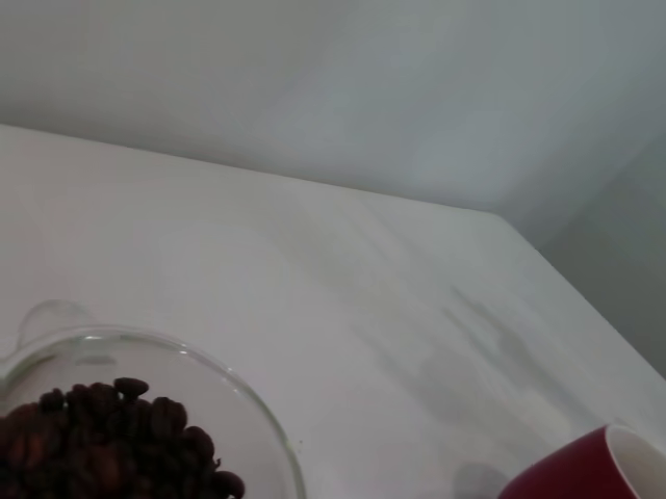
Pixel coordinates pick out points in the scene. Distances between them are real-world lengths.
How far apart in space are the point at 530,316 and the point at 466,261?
85 mm

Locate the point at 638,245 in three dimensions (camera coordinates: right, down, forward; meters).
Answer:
(0.492, -0.010, 1.008)

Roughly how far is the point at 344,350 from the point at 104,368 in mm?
165

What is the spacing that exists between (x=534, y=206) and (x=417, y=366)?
0.574 meters

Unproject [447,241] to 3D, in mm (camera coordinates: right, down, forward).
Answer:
(130, -11, 677)

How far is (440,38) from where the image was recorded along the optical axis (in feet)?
1.805

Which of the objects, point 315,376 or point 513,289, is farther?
point 513,289

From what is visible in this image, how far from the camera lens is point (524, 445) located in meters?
0.445

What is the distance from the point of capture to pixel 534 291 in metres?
0.731

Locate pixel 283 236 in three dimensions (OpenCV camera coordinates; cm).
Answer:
(-3.1, -1.2, 46.1)

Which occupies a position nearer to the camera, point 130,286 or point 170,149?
point 130,286

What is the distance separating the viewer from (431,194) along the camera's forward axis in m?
0.746

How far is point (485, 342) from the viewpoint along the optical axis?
53.8 cm

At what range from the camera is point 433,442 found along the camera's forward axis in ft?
1.249

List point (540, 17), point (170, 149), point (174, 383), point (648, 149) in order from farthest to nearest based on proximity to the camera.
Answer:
1. point (648, 149)
2. point (540, 17)
3. point (170, 149)
4. point (174, 383)

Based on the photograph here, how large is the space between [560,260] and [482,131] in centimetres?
46.5

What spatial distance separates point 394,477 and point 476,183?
51.7 centimetres

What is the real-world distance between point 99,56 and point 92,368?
206 mm

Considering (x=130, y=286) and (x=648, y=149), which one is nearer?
(x=130, y=286)

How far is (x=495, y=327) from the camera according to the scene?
1.899 ft

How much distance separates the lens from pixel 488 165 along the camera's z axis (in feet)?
2.524

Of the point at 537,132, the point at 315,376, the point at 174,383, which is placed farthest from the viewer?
the point at 537,132

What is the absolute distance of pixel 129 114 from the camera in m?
0.424
